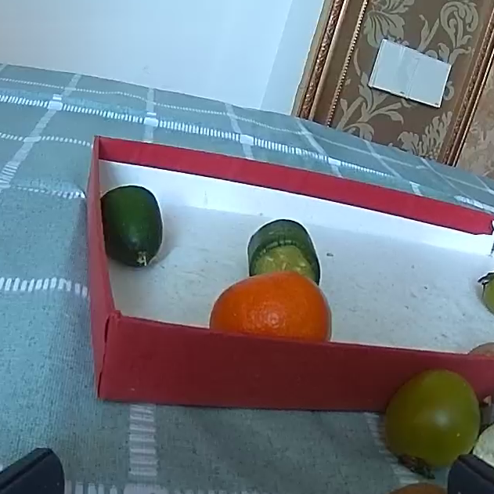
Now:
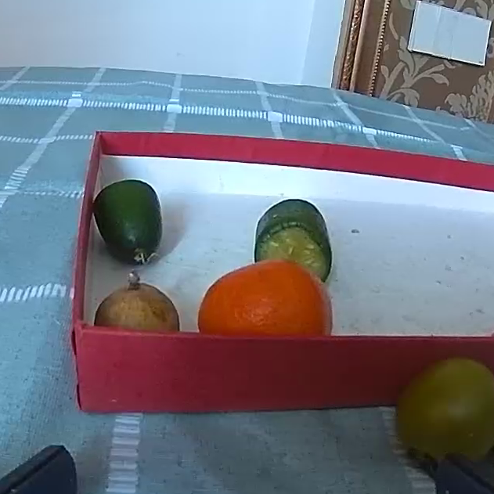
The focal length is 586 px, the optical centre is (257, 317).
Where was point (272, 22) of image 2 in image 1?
[240, 46]
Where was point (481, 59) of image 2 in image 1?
[437, 100]
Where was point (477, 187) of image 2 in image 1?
[437, 223]
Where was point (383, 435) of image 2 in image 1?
[368, 437]
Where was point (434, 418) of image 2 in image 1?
[421, 422]
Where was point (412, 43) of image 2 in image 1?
[373, 80]
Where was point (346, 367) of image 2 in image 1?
[344, 373]
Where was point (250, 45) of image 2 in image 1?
[217, 66]
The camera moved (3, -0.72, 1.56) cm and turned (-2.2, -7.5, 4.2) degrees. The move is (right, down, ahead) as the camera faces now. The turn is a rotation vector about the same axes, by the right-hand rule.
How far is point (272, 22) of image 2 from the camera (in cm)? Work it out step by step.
Same point in image 1: (240, 46)
Lens distortion: too large to triangulate
Depth by eye ≈ 86.1 cm
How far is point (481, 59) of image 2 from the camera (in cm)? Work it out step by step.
Same point in image 1: (437, 100)
Lens distortion: too large to triangulate
Depth by eye ≈ 93.4 cm
